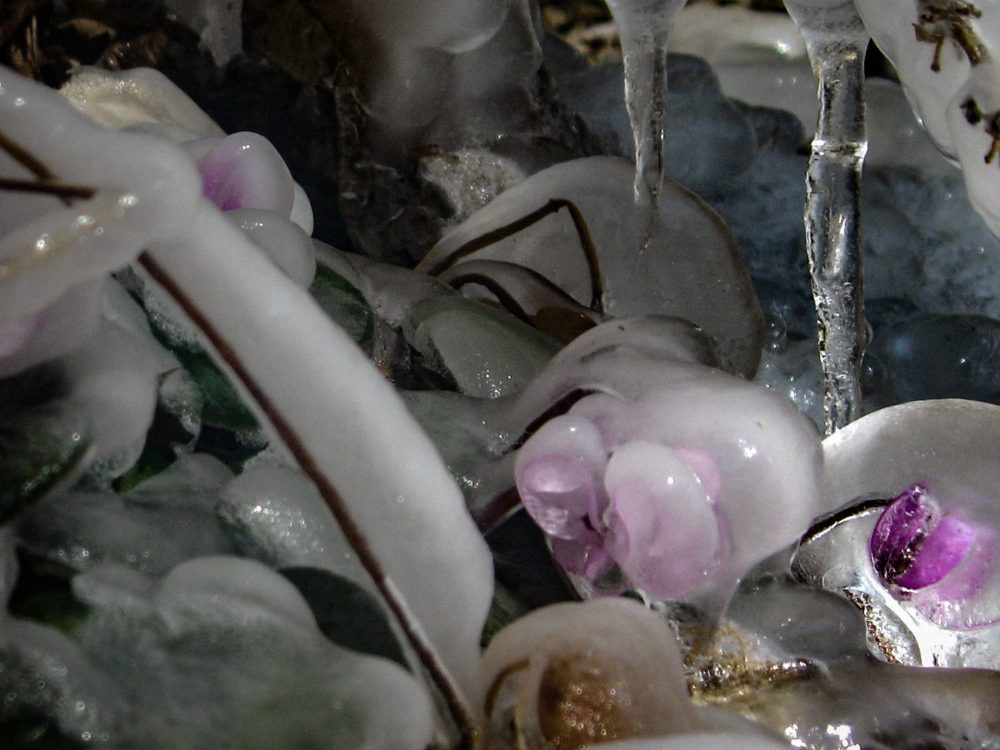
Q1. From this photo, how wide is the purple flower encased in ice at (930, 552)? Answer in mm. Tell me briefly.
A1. Probably around 16mm.

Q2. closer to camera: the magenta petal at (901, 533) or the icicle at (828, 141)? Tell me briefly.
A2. Going with the magenta petal.

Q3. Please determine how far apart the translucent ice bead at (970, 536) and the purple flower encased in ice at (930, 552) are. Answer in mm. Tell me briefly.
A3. Estimated: 6mm.

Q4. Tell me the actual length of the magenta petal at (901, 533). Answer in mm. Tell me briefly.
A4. Approximately 14mm.

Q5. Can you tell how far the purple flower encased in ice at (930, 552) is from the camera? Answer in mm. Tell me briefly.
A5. Approximately 220mm.

